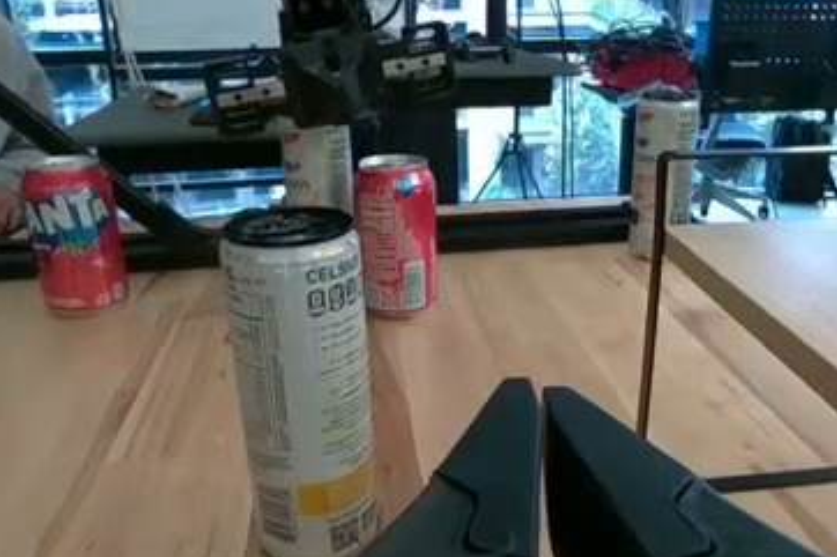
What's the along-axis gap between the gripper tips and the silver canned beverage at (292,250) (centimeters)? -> Around 17.7 centimetres
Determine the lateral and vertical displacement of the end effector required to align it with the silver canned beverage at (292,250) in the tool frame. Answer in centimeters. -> 8.4 centimetres left, 3.4 centimetres down
